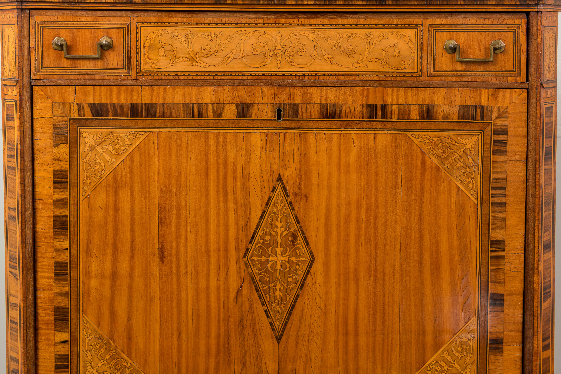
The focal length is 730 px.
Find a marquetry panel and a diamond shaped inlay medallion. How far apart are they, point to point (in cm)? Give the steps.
Marquetry panel: pixel (280, 50), depth ~ 123.0 cm
Diamond shaped inlay medallion: pixel (278, 258), depth ~ 127.0 cm
Offset across the image ~ 35.3 cm
Depth offset = 127.0 - 123.0 = 4.0 cm
Total distance = sqrt(offset across the image**2 + depth offset**2) = sqrt(35.3**2 + 4.0**2) = 35.5 cm
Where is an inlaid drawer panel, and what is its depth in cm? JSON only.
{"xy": [277, 47], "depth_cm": 123.0}
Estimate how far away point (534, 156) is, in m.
1.241
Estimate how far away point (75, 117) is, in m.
1.245
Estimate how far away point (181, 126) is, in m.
1.248
